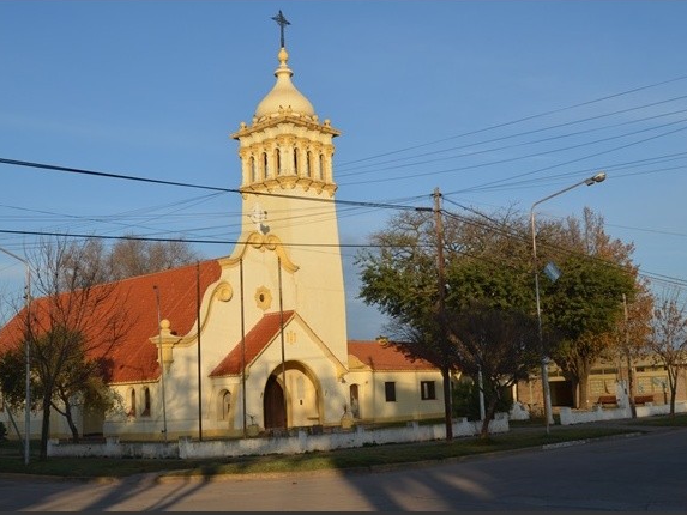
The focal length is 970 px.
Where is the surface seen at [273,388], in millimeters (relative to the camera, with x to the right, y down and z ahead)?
(-3239, 6112, 44921)

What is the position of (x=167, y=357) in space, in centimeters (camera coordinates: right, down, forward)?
(-765, 434, 4175)

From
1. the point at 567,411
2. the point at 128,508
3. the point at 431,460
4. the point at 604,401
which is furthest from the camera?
the point at 604,401

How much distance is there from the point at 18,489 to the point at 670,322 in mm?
35127

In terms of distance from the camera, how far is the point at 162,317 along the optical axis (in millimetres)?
46319

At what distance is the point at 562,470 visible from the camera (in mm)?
21677

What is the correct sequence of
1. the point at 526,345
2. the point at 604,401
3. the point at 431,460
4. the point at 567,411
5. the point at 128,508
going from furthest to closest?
1. the point at 604,401
2. the point at 567,411
3. the point at 526,345
4. the point at 431,460
5. the point at 128,508

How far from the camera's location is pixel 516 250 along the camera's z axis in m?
50.4

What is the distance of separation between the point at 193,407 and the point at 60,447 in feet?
28.5

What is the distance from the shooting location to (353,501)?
16.7m

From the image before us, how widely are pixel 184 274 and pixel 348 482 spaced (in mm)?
29376

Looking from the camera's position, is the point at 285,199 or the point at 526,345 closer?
the point at 526,345

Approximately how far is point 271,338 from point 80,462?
1525cm

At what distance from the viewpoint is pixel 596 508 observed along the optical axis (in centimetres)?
1484

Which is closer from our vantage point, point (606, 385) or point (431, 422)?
point (431, 422)

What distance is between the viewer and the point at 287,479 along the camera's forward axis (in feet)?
74.0

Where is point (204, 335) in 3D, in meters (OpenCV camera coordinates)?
(-6.24, 3.52, 43.19)

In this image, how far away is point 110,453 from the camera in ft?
105

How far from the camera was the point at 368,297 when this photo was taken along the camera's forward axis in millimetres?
50174

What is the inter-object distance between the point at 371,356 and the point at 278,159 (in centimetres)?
1376

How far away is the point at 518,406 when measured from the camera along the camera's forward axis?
51372mm

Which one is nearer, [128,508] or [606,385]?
[128,508]

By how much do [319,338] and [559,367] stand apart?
16957 millimetres
